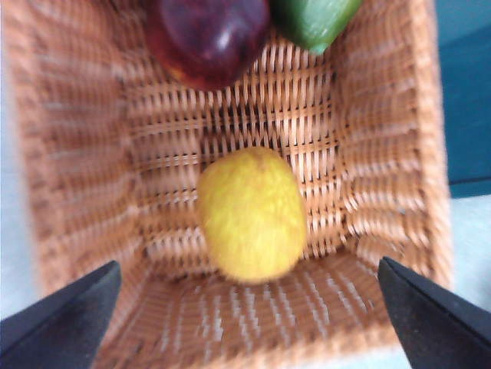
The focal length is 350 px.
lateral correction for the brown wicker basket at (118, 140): Left.
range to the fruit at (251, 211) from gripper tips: 5 cm.
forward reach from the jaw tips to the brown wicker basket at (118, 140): 9 cm.
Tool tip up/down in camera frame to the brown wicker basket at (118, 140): Up.
